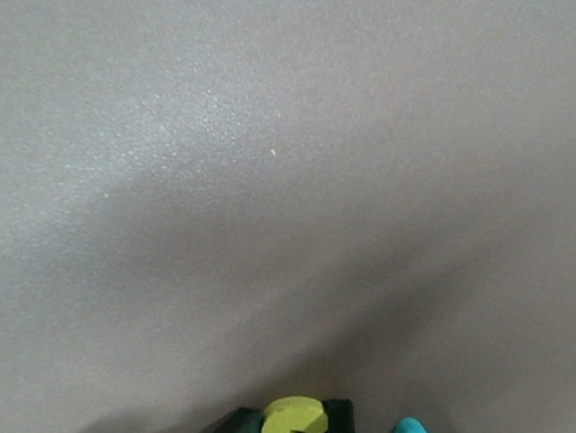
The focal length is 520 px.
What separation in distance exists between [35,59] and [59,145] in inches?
0.91

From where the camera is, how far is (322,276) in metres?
0.153

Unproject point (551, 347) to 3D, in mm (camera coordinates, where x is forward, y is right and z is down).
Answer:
(161, 85, 42)

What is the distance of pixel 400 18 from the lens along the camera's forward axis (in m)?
0.153

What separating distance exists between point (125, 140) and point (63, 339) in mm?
57

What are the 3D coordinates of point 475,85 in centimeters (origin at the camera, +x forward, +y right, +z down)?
(15.6, 5.7, -4.0)

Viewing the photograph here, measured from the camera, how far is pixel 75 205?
14.5 centimetres

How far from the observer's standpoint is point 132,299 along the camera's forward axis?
0.484 feet

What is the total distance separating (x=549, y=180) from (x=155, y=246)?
0.122 metres

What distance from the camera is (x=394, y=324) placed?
156 millimetres

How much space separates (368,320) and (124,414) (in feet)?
0.247

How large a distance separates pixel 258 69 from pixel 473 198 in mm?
75

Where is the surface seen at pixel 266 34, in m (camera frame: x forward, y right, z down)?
(0.149, -0.006, -0.051)

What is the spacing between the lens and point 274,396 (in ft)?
0.501

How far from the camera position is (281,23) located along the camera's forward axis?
0.149 metres

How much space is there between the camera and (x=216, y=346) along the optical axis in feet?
0.493

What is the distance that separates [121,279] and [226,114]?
0.178ft

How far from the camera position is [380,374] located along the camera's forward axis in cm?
15.6
